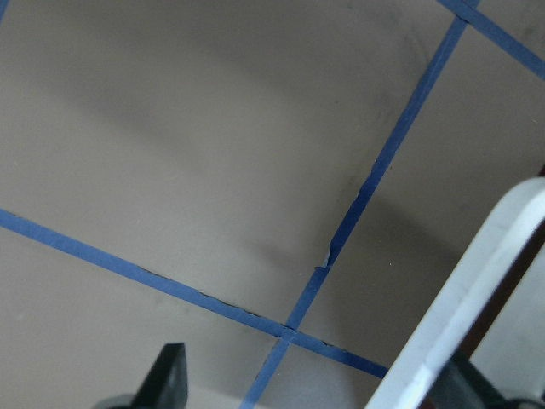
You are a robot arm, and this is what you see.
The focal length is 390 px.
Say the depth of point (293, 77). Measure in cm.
about 24.3 centimetres

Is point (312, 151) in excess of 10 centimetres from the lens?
yes

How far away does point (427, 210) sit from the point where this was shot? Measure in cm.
about 27.9 centimetres

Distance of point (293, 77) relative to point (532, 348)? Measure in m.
about 0.188 metres

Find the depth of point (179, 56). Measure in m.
about 0.229 metres

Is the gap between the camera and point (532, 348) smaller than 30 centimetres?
yes

